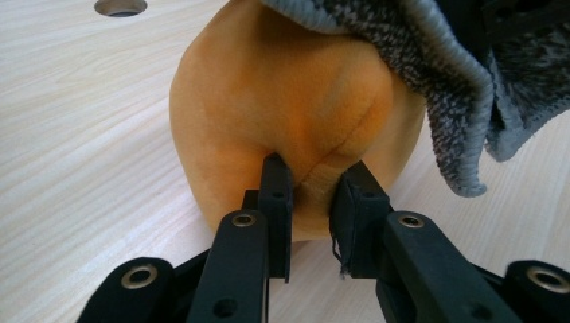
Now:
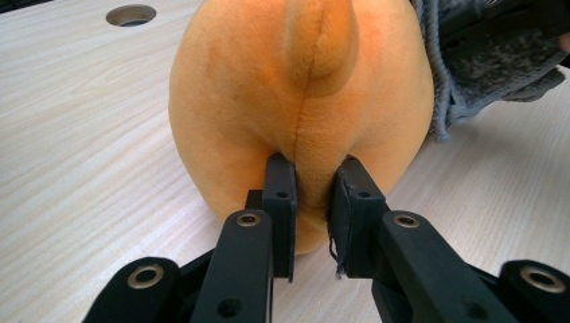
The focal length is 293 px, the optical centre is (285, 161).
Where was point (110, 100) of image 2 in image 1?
[98, 92]
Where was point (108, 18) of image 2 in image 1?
[96, 7]
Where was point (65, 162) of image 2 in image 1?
[49, 152]
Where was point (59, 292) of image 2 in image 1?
[41, 284]
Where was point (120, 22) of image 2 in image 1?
[109, 11]
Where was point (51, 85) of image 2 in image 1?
[35, 73]
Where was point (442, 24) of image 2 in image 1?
moved
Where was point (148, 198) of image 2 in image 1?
[134, 192]
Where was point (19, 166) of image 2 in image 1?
[0, 155]
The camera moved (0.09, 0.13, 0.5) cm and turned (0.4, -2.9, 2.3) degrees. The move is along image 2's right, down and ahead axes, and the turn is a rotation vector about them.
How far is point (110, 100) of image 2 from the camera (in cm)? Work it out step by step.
In image 1: (98, 92)
Lens distortion: small
With the camera's turn undone = (98, 92) rotated by (-0.4, 2.9, -2.3) degrees = (116, 103)
Disparity in x = 116 - 110 = 6 px, too small to triangulate
Depth ≈ 22.0 cm
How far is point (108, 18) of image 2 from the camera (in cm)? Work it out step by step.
In image 1: (96, 7)
Lens distortion: small
With the camera's turn undone = (96, 7) rotated by (-0.4, 2.9, -2.3) degrees = (111, 21)
Disparity in x = 111 - 108 = 3 px, too small to triangulate
Depth ≈ 30.3 cm
